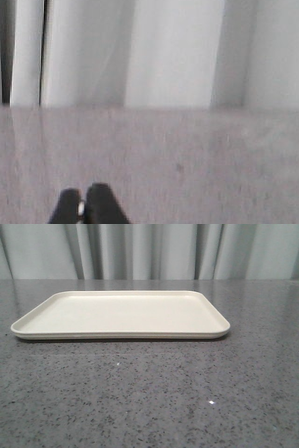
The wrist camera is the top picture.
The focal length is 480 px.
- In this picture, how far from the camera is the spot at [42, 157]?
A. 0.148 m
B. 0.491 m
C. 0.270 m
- B
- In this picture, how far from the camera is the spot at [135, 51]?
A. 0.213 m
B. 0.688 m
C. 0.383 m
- B
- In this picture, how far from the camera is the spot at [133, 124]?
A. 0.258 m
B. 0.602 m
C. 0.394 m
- B
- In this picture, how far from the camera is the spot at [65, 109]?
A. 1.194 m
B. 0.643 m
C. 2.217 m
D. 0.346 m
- B
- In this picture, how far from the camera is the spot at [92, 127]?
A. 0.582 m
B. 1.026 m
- A
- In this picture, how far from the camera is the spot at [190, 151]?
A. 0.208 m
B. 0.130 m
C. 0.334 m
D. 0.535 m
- D
